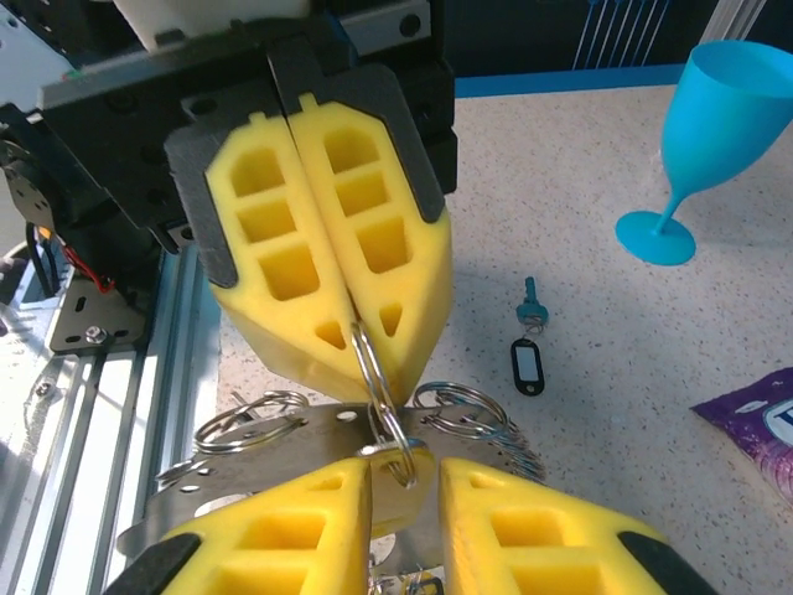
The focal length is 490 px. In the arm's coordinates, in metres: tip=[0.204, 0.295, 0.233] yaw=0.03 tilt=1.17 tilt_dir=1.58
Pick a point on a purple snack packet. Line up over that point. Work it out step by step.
Purple snack packet: at (756, 414)
Spot straight below the gripper: (405, 486)
Error right in the picture ≈ 0.252 m
Error up in the picture ≈ 0.124 m
Picture right, in the arm's axes = (cos(yaw), sin(yaw)) = (cos(0.03), sin(0.03)) = (1.000, 0.030)
Picture up, in the arm's axes = (-sin(yaw), cos(yaw)) = (-0.030, 1.000)
Move = error right × picture right + error up × picture up = 0.252 × (1.000, 0.030) + 0.124 × (-0.030, 1.000) = (0.248, 0.132) m
Goal = tip + move = (0.204, 0.295) + (0.248, 0.132) = (0.452, 0.427) m
Distance to move = √(0.248² + 0.132²) = 0.281 m
Lined up before the move (within 0.02 m)? 0.281 ≥ 0.02, so no
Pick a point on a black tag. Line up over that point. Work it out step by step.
Black tag: at (527, 366)
Spot straight below the gripper: (405, 486)
Error right in the picture ≈ 0.104 m
Error up in the picture ≈ 0.171 m
Picture right, in the arm's axes = (cos(yaw), sin(yaw)) = (cos(0.03), sin(0.03)) = (1.000, 0.030)
Picture up, in the arm's axes = (-sin(yaw), cos(yaw)) = (-0.030, 1.000)
Move = error right × picture right + error up × picture up = 0.104 × (1.000, 0.030) + 0.171 × (-0.030, 1.000) = (0.099, 0.174) m
Goal = tip + move = (0.204, 0.295) + (0.099, 0.174) = (0.303, 0.469) m
Distance to move = √(0.099² + 0.174²) = 0.200 m
Lined up before the move (within 0.02 m)? 0.200 ≥ 0.02, so no
